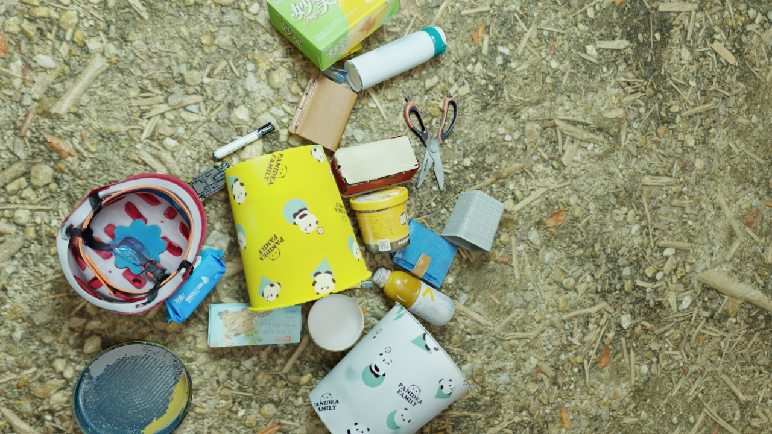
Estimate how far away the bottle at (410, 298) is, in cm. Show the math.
Opposite edges: (375, 272), (451, 318)
Real span ≈ 19.0 cm
Apparent span = sqrt((451 - 375)^2 + (318 - 272)^2) = 89 px
Focal length ≈ 550 px
Depth = focal length * real span / apparent span = 550 * 19.0 / 89 = 117.4 cm
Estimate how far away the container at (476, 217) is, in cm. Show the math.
Opposite edges: (484, 192), (462, 247)
Real span ≈ 13.0 cm
Apparent span = sqrt((484 - 462)^2 + (247 - 192)^2) = 59 px
Depth = focal length * real span / apparent span = 550 * 13.0 / 59 = 121.2 cm
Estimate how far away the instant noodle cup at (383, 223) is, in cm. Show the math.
Opposite edges: (380, 189), (380, 253)
Real span ≈ 13.0 cm
Apparent span = 253 - 189 = 64 px
Depth = focal length * real span / apparent span = 550 * 13.0 / 64 = 111.7 cm
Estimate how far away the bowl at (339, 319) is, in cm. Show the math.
Opposite edges: (335, 293), (335, 352)
Real span ≈ 11.8 cm
Apparent span = 352 - 293 = 59 px
Depth = focal length * real span / apparent span = 550 * 11.8 / 59 = 110.0 cm
